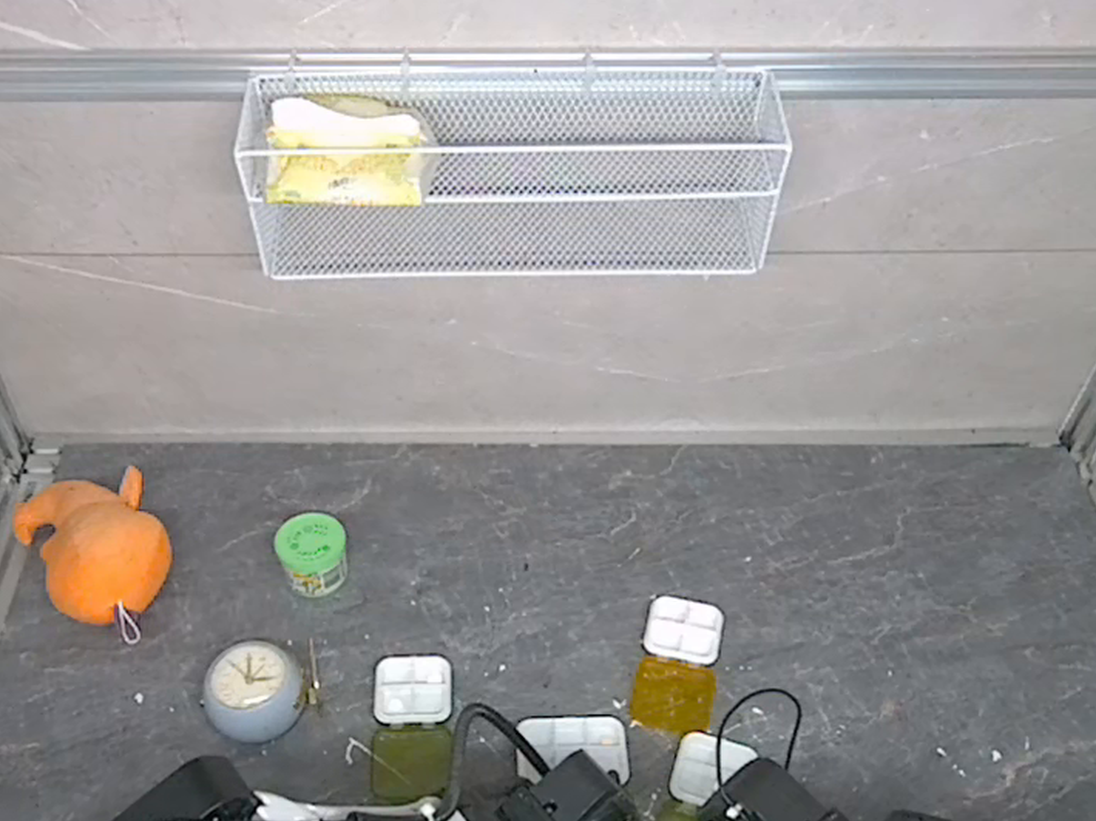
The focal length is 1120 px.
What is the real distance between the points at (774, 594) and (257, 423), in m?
0.59
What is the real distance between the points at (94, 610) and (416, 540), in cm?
31.6
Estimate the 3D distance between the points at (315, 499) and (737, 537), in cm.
44.0
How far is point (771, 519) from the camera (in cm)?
116.7
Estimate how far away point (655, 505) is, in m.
1.18
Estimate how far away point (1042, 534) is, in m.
1.15
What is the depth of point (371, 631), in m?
1.07
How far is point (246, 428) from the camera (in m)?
1.26
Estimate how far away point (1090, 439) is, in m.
1.25
